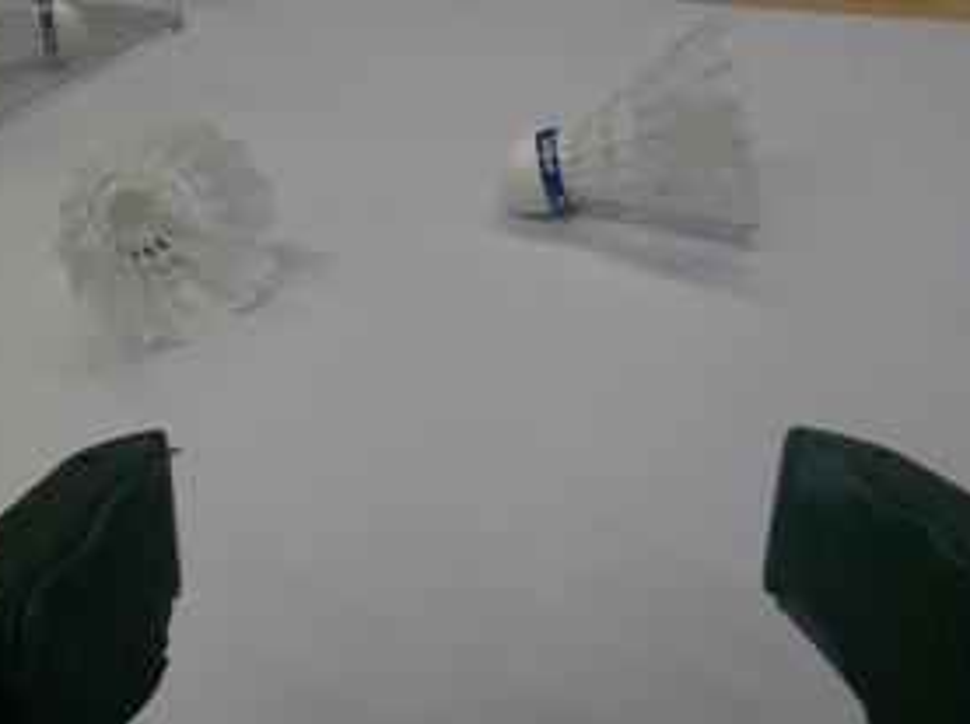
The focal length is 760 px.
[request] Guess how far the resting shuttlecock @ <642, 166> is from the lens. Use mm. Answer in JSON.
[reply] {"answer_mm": 227}
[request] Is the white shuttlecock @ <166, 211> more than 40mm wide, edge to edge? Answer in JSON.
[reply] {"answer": true}
